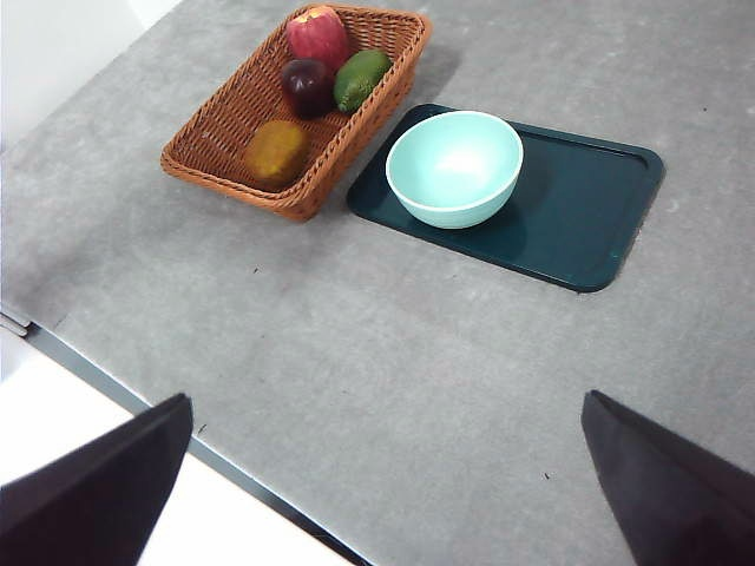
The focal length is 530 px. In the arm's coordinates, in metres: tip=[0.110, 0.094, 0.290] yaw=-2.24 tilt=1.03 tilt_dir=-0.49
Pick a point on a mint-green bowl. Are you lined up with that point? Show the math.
Mint-green bowl: at (454, 166)
Going straight down, the gripper lands: below the picture
Gap right in the picture ≈ -0.003 m
Gap up in the picture ≈ 0.346 m
Picture right, in the arm's axes = (cos(yaw), sin(yaw)) = (cos(-2.24), sin(-2.24)) = (-0.620, -0.784)
Picture up, in the arm's axes = (-sin(yaw), cos(yaw)) = (0.784, -0.620)
Move = gap right × picture right + gap up × picture up = -0.003 × (-0.620, -0.784) + 0.346 × (0.784, -0.620) = (0.273, -0.212) m
Goal = tip + move = (0.110, 0.094) + (0.273, -0.212) = (0.383, -0.118) m
Length of the move = √(0.273² + (-0.212)²) = 0.346 m
Lined up (within 0.02 m)? 0.346 ≥ 0.02, so no
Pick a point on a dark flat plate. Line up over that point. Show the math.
Dark flat plate: at (590, 212)
Going straight down, the gripper lands: below the picture
Gap right in the picture ≈ 0.109 m
Gap up in the picture ≈ 0.278 m
Picture right, in the arm's axes = (cos(yaw), sin(yaw)) = (cos(-2.24), sin(-2.24)) = (-0.620, -0.784)
Picture up, in the arm's axes = (-sin(yaw), cos(yaw)) = (0.784, -0.620)
Move = gap right × picture right + gap up × picture up = 0.109 × (-0.620, -0.784) + 0.278 × (0.784, -0.620) = (0.150, -0.258) m
Goal = tip + move = (0.110, 0.094) + (0.150, -0.258) = (0.260, -0.164) m
Length of the move = √(0.150² + (-0.258)²) = 0.298 m
Lined up to begin with (within 0.02 m)? 0.298 ≥ 0.02, so no
